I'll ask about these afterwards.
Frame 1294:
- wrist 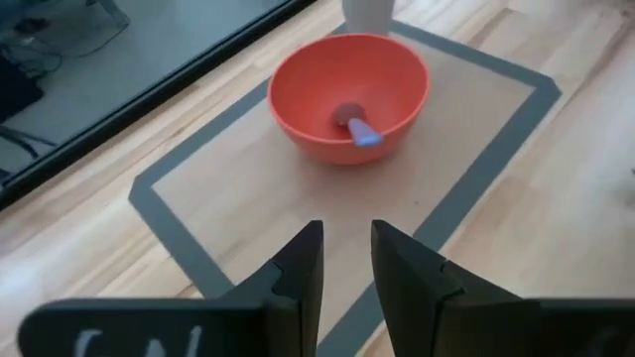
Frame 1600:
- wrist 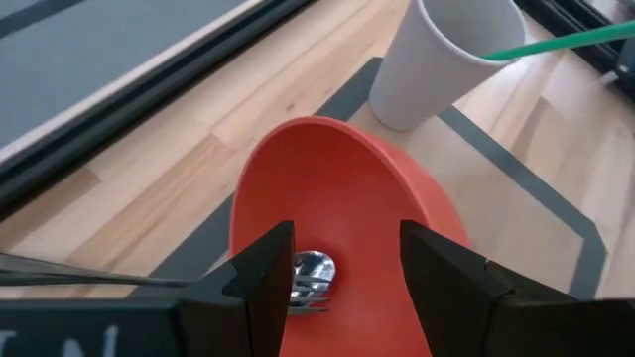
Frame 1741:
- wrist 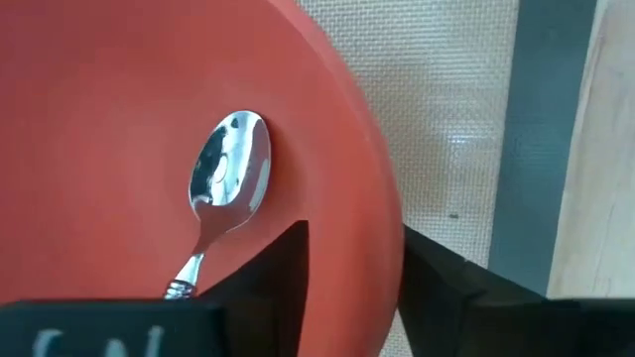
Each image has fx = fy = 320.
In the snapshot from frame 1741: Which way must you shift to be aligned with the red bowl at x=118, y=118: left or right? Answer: Left
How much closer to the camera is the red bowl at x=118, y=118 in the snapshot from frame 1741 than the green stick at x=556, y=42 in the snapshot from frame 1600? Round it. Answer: 3 centimeters
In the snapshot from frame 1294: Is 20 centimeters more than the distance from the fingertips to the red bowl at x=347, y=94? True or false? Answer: False
